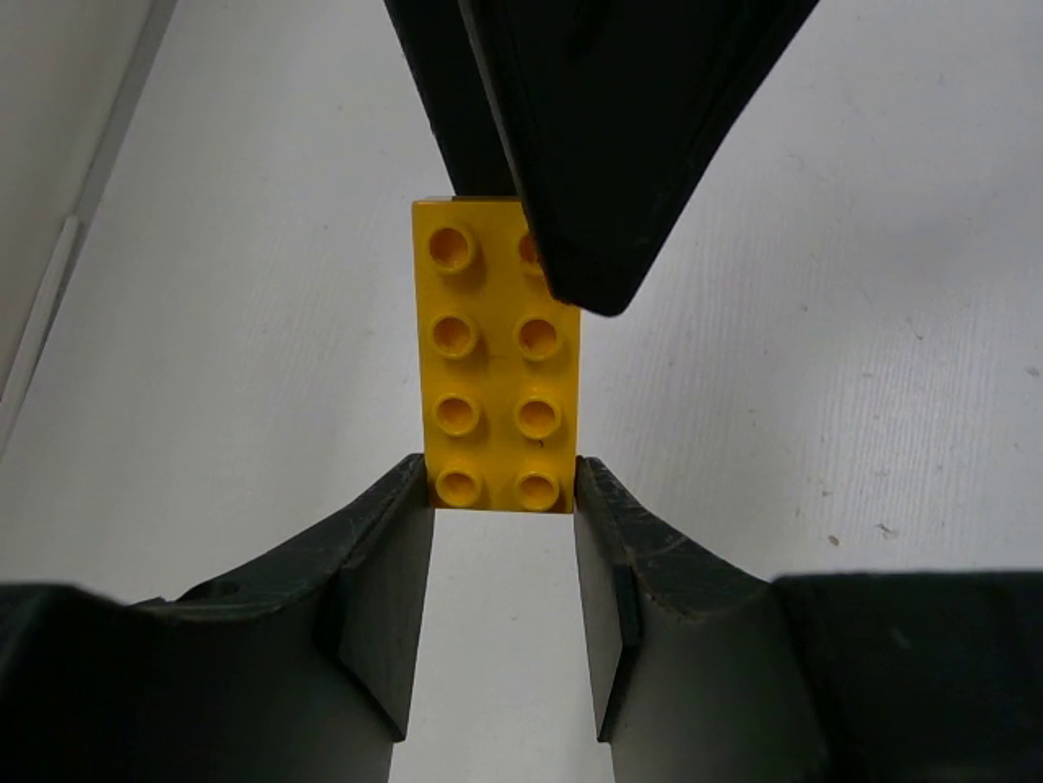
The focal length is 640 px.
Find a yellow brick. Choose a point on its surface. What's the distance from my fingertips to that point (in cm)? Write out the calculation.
Where the fingertips would meet: pixel (501, 470), depth ~ 14.9 cm
Yellow brick: pixel (497, 338), depth ~ 12.4 cm
Forward = object depth - fingertip depth = 12.4 - 14.9 = -2.5 cm
Right of the fingertips ~ 0.0 cm
Down from the fingertips ~ -2.8 cm
Straight-line distance = sqrt(forward**2 + right**2 + down**2) = sqrt((-2.5)**2 + 0.0**2 + (-2.8)**2) = 3.8 cm
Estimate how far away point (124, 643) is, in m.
0.04
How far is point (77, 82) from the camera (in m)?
0.42
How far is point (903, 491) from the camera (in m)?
0.34
